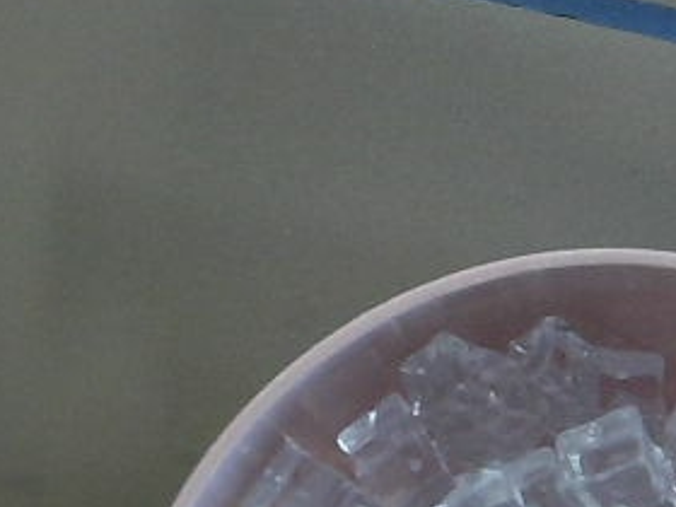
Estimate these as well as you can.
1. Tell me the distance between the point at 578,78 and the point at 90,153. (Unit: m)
0.15
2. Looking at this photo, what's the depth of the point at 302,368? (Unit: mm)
228
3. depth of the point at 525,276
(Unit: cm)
23
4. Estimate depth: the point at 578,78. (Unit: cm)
33
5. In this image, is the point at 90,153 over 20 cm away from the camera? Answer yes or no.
yes
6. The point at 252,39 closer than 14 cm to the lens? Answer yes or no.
no
